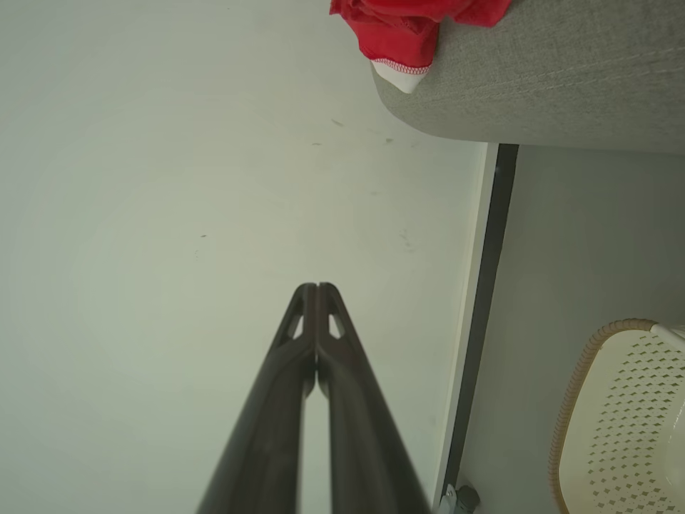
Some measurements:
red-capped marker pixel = not in frame
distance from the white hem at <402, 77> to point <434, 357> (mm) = 657
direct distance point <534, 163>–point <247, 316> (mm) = 604
